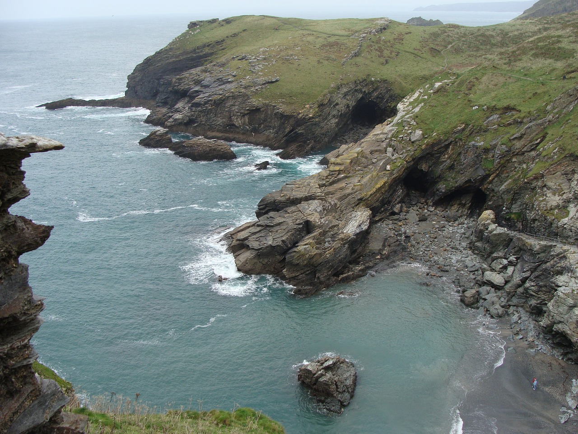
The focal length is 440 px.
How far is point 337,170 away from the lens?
71.1 meters

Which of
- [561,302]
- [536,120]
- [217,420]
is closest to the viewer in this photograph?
[217,420]

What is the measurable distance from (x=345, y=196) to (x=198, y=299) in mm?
26447

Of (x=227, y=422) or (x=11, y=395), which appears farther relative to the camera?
(x=227, y=422)

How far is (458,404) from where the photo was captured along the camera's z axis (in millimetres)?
40125

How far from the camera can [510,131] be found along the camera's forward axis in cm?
7081

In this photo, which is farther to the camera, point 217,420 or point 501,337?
point 501,337

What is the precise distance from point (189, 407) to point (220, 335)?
33.3 feet

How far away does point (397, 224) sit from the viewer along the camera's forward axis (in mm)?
68250

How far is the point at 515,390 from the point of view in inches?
1615

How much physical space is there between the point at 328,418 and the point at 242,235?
95.3 ft

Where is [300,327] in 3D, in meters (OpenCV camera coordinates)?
(1.24, 12.40, 49.72)

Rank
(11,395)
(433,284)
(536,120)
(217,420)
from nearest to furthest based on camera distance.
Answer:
1. (11,395)
2. (217,420)
3. (433,284)
4. (536,120)

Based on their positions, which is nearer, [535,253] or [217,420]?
[217,420]

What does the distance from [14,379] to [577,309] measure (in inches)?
1816

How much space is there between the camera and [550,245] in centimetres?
5031

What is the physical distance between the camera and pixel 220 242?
218 ft

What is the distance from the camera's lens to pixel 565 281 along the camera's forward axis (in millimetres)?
45500

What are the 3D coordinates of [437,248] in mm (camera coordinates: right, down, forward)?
(20865, 4414, 62281)

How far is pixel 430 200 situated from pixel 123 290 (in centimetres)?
4921

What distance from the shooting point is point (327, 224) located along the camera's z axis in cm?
6106

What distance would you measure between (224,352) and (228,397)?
229 inches

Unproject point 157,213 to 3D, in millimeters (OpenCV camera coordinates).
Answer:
(-22779, -586, 76625)
